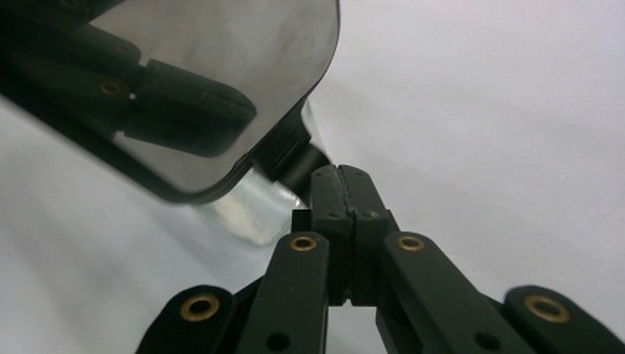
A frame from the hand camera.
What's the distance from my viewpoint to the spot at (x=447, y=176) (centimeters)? 17.3 cm
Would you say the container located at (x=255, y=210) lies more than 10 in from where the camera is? No
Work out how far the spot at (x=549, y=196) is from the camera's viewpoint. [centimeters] 15.5 cm
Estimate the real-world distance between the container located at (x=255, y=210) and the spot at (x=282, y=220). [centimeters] 1.9 cm
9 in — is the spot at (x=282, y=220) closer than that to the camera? Yes
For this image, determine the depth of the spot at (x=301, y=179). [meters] 0.103 m
